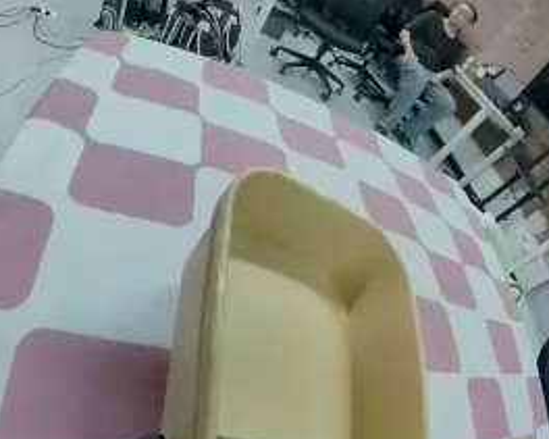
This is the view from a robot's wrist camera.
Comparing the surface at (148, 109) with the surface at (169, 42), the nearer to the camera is the surface at (148, 109).
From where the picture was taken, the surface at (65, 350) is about 0.1 m away.
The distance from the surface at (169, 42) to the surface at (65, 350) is 1.6 m.
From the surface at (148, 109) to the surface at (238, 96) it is 0.1 m.
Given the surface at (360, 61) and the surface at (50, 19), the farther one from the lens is the surface at (360, 61).
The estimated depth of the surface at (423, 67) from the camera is 2.4 m.
